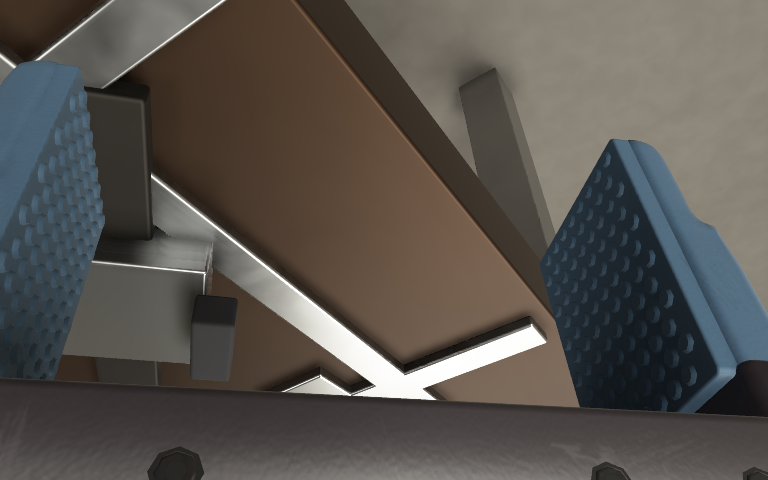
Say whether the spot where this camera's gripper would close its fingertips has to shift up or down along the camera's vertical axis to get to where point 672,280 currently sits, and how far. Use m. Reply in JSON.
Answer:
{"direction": "down", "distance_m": 0.018}

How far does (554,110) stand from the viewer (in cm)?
133.2

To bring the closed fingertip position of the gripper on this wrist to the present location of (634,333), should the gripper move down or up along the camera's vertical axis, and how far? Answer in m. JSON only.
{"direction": "down", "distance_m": 0.028}

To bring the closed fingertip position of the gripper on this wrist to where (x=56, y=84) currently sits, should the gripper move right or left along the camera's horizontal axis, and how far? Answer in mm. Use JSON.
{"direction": "left", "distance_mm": 45}

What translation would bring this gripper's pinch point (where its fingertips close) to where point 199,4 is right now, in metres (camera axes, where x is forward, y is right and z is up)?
(0.098, -0.057, 0.070)

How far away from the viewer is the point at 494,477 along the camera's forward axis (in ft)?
0.215

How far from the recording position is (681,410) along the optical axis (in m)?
0.099

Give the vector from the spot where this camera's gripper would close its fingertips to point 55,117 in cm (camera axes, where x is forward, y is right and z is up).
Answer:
(-3.2, -4.2, 0.7)

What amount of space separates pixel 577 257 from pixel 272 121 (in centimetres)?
17.4

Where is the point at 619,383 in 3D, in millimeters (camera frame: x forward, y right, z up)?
(114, 41, -25)

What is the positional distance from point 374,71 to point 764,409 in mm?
225

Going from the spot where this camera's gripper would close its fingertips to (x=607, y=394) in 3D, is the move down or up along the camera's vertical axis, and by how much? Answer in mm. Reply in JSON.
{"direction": "down", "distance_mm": 39}

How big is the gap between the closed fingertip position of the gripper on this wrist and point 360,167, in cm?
16.8

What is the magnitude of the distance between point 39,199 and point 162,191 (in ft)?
0.675

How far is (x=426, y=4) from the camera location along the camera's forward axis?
1.150m

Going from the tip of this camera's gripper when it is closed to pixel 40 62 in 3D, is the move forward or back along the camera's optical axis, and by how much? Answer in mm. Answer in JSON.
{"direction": "back", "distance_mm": 25}

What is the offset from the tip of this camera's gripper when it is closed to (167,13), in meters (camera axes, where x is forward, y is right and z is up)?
(0.099, -0.069, 0.067)

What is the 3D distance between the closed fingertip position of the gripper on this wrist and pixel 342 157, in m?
0.164

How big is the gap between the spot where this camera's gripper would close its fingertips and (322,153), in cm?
16.3

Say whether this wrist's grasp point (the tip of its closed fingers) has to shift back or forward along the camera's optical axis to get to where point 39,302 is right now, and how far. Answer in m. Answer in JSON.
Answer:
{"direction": "back", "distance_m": 0.034}
